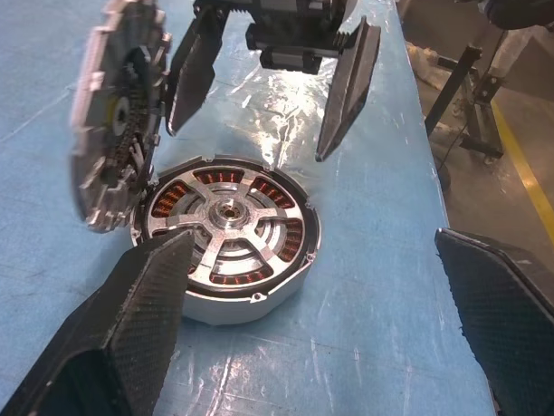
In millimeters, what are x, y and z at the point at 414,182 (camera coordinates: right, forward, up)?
(103, 268, 19)

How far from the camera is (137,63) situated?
0.432 feet

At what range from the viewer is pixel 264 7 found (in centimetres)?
17.8

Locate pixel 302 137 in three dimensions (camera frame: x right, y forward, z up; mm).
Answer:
(21, 283, 56)

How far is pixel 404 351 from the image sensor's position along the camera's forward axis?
0.177 meters

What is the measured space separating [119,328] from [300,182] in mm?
192

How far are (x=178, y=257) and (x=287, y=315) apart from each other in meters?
0.102

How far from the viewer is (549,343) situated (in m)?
0.063

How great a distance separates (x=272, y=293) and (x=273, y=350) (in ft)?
0.104

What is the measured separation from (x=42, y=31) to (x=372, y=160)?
0.327m

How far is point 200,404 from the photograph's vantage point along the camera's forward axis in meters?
0.147

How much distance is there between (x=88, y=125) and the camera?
0.342ft

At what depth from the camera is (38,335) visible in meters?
0.154

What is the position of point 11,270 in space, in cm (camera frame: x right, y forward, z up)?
(-13.1, 17.2, -3.1)

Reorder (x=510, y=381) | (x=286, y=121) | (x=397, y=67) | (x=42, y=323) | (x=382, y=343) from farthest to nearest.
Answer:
1. (x=397, y=67)
2. (x=286, y=121)
3. (x=382, y=343)
4. (x=42, y=323)
5. (x=510, y=381)

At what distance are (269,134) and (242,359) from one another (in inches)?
6.78

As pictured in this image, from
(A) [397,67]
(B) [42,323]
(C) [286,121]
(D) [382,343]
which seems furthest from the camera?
(A) [397,67]

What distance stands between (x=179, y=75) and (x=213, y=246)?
84mm

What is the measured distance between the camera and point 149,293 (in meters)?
0.074

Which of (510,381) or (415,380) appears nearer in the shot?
(510,381)

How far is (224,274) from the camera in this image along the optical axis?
16.0cm

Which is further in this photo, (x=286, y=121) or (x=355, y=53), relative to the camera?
(x=286, y=121)

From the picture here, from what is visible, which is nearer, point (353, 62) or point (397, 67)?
point (353, 62)
